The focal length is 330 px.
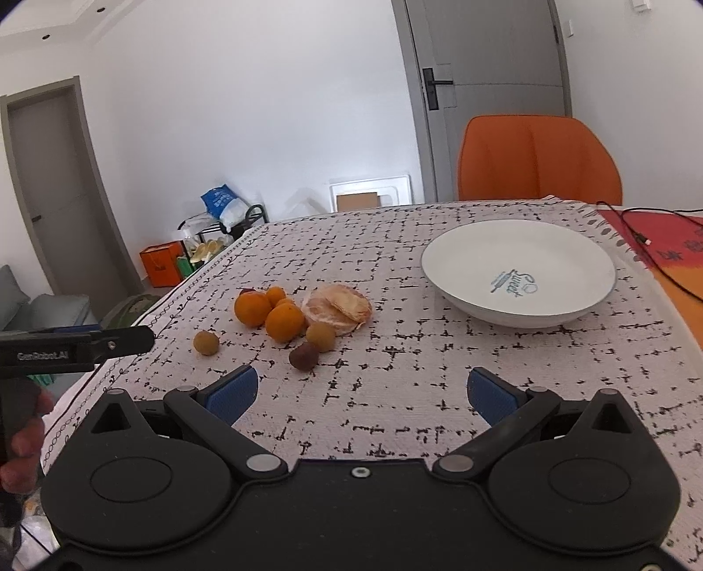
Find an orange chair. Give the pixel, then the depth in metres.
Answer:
(538,158), 0.737 metres

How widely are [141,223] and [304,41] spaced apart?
1.941 metres

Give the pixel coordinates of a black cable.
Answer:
(662,272)

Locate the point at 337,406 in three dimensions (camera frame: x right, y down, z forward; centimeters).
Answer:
(-1.7, 8.6, 23.3)

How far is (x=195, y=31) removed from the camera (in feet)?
4.617

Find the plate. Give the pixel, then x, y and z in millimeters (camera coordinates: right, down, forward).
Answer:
(519, 272), at (174, -19, 333)

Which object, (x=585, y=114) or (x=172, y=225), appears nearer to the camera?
(x=585, y=114)

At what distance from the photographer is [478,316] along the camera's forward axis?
261 mm

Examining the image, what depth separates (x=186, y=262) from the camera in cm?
211.2

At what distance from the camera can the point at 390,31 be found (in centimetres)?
130.8

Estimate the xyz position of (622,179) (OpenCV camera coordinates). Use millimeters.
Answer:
(1062, -449, 960)

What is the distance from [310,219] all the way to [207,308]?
313mm

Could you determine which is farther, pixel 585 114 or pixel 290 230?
pixel 585 114

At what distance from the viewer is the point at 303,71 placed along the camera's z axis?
4.960ft

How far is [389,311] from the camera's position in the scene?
328mm

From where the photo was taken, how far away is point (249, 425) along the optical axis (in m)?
0.227

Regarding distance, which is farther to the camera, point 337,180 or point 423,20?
point 337,180

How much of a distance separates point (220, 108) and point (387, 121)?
3.471ft

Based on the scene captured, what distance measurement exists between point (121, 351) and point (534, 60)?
1917 millimetres

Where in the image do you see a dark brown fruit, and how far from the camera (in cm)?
(303, 356), 26.9 cm

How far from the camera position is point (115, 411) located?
0.222ft
